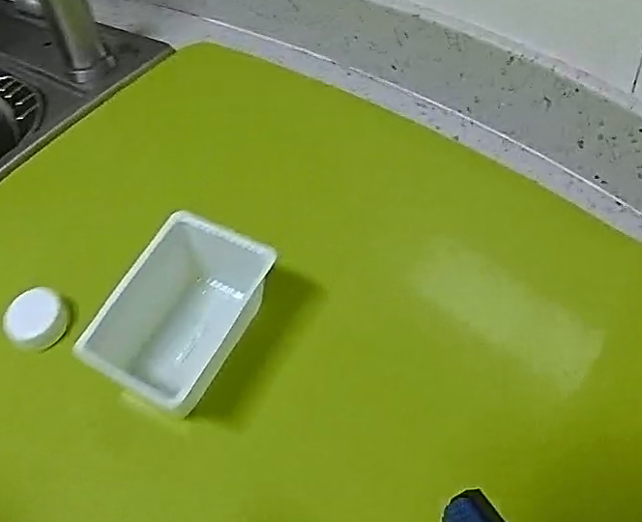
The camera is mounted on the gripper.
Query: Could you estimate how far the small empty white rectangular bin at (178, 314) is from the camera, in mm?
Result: around 272 mm
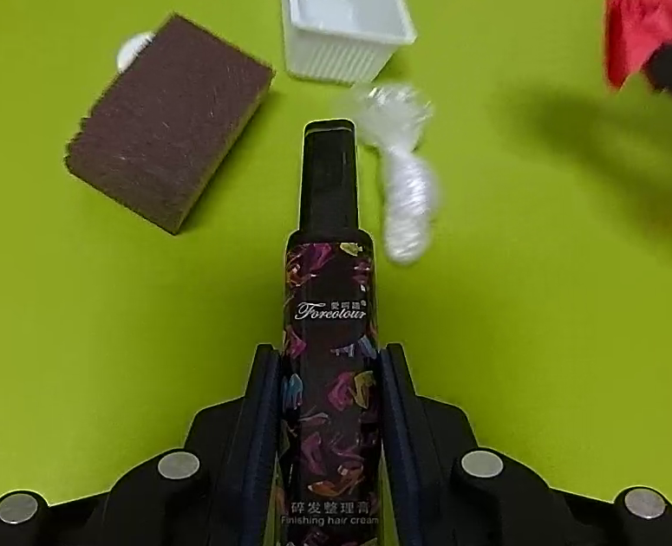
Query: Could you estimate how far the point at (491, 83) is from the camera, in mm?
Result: around 255 mm
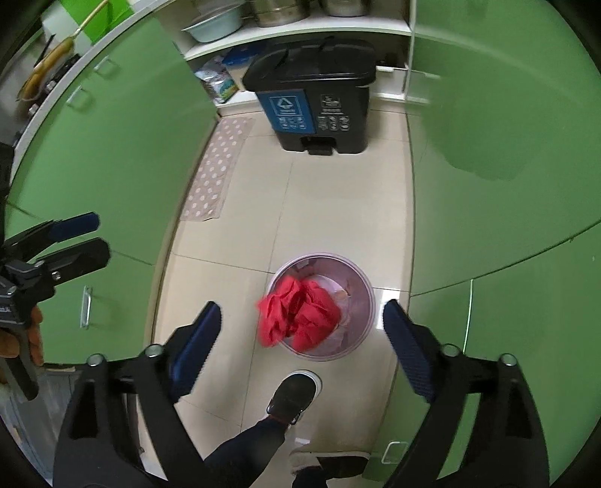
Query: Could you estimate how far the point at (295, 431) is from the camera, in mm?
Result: around 583 mm
